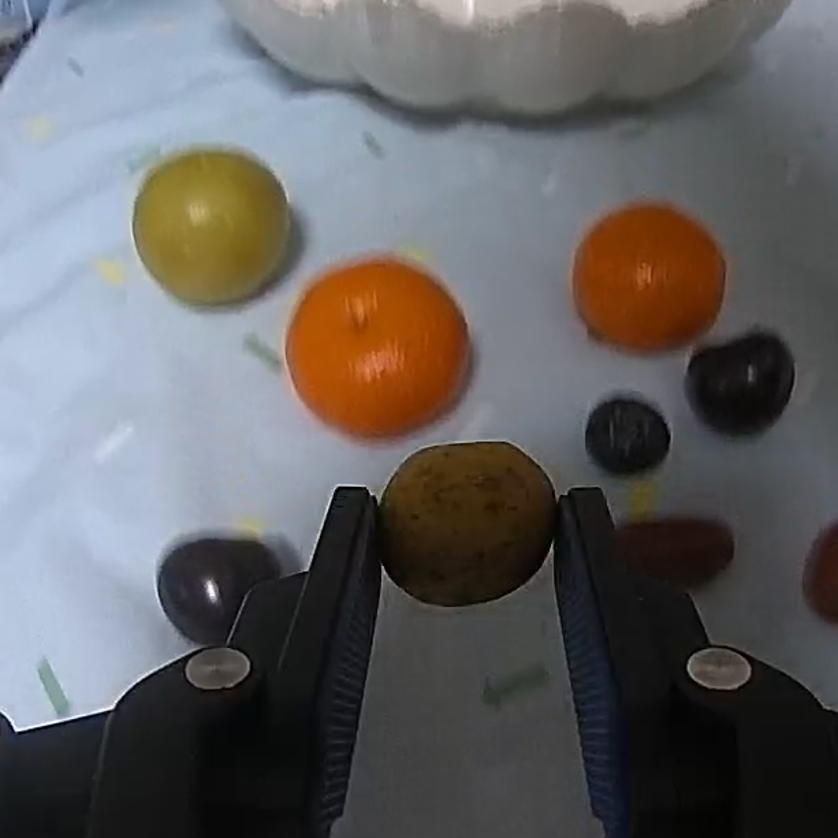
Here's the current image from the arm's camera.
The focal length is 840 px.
> Sliding the green fruit at (213, 223) straight sideways in the image until it meets the blueberry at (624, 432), which direction would it travel: left or right?
right
> From the camera's view, which of right or left makes the statement 'the blueberry lies to the ___ of the green fruit at (213, 223)' untrue?
left
